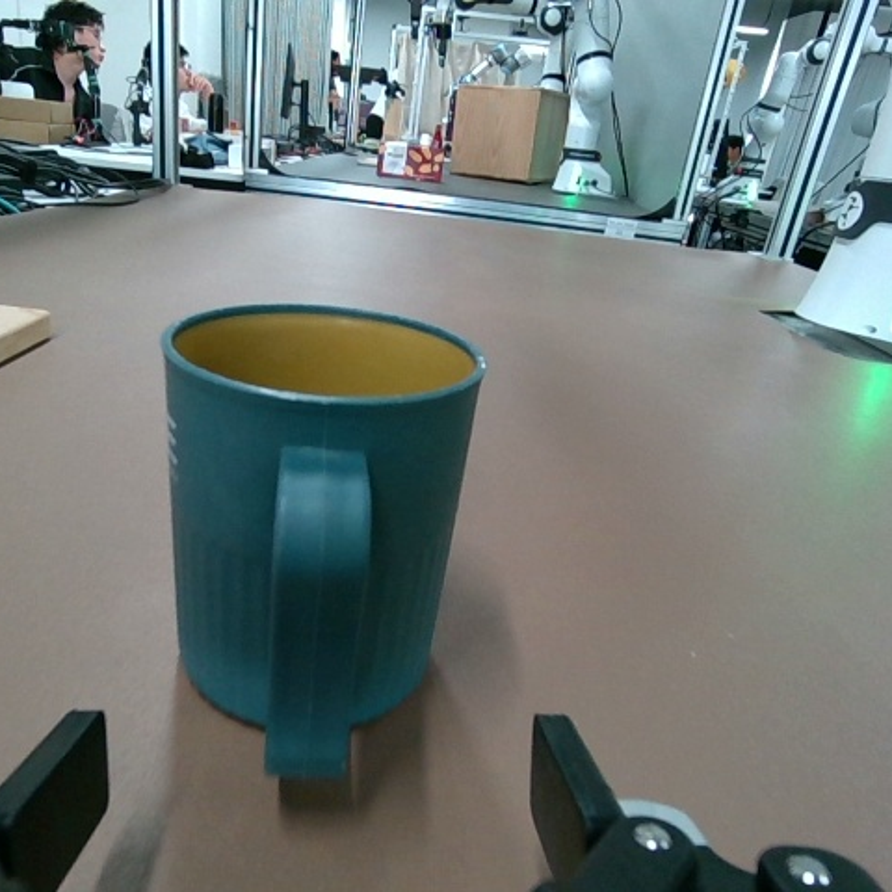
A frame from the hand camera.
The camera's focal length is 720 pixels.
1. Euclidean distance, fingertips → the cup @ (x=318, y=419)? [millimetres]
72
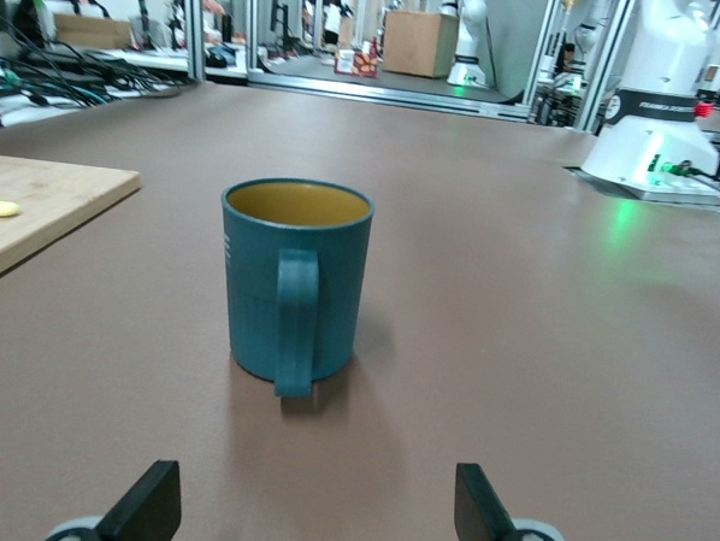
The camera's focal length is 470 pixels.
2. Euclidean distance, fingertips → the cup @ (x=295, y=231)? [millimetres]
104
